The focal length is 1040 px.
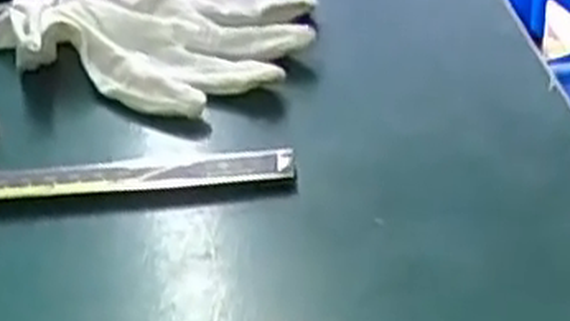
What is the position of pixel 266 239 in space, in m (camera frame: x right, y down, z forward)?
(-0.007, 0.029, 0.377)

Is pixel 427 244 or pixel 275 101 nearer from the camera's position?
pixel 427 244

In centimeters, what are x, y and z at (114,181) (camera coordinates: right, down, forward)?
(-6.6, 0.8, 40.3)

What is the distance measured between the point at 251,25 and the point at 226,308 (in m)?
0.16

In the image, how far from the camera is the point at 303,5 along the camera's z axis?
18.84 inches

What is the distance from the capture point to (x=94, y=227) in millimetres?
391

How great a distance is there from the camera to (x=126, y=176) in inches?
16.09

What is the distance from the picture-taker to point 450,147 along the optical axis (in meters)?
0.43

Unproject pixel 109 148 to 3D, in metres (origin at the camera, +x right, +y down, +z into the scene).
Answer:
(-0.075, -0.005, 0.443)

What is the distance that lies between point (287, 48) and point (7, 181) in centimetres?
13.6

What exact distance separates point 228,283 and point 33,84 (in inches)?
6.48

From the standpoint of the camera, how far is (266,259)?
0.37 metres

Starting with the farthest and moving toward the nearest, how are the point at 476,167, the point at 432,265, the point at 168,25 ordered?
the point at 168,25 > the point at 476,167 > the point at 432,265

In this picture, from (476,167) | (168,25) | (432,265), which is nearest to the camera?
(432,265)

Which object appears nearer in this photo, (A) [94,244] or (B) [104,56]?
(A) [94,244]

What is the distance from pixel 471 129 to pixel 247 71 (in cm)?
9.6

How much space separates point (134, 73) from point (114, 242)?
0.09m

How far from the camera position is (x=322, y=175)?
40.6 cm

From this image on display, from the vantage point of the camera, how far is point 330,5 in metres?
0.48

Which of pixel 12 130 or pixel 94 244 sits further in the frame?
pixel 12 130

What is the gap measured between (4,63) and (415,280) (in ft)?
0.76

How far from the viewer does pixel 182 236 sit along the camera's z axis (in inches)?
15.21

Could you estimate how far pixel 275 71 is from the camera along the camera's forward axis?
44.2 centimetres
